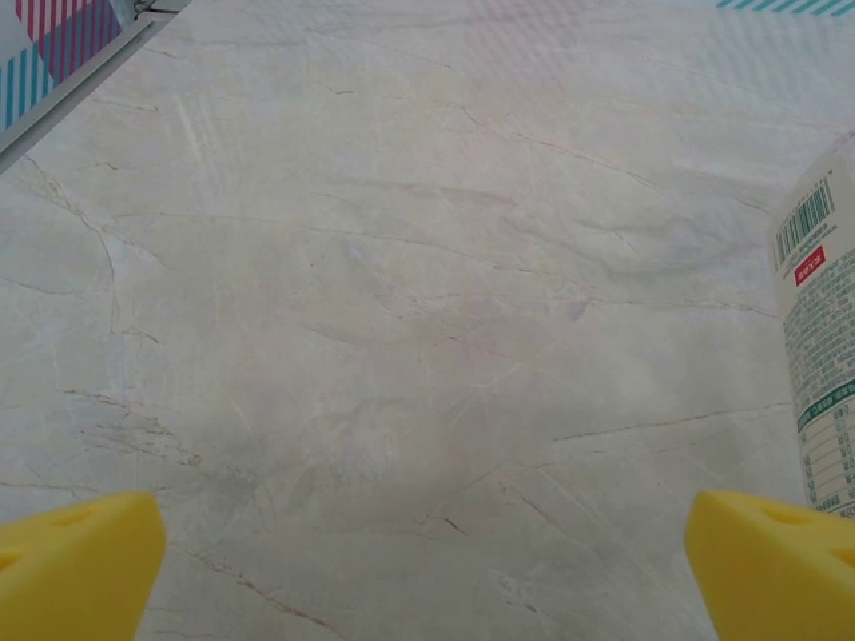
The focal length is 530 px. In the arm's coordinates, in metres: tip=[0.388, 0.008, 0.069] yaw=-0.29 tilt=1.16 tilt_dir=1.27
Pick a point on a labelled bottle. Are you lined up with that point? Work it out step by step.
Labelled bottle: pixel (818, 361)
Spot straight below the gripper: (417, 592)
Error right in the picture ≈ 0.104 m
Error up in the picture ≈ 0.047 m
Picture right, in the arm's axes = (cos(yaw), sin(yaw)) = (cos(-0.29), sin(-0.29)) = (0.958, -0.286)
Picture up, in the arm's axes = (-sin(yaw), cos(yaw)) = (0.286, 0.958)
Move = error right × picture right + error up × picture up = 0.104 × (0.958, -0.286) + 0.047 × (0.286, 0.958) = (0.113, 0.015) m
New position = tip + move = (0.388, 0.008) + (0.113, 0.015) = (0.501, 0.023) m
Length of the move = √(0.113² + 0.015²) = 0.114 m
Lined up (within 0.02 m)? 0.114 ≥ 0.02, so no
